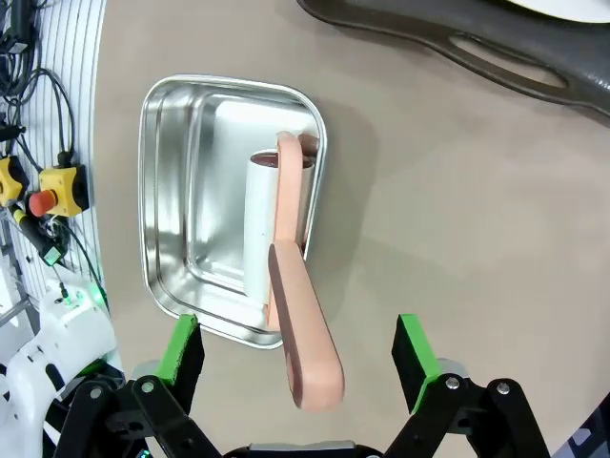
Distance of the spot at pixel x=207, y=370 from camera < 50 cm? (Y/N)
Y
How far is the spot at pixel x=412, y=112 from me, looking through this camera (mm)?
It's 213 mm away.
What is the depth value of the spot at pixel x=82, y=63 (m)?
Looks like 0.423 m.
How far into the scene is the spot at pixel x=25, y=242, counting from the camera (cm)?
64.5 cm.
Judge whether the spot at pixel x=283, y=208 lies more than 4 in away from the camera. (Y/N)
Y
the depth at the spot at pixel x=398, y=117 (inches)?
8.5 in or so.
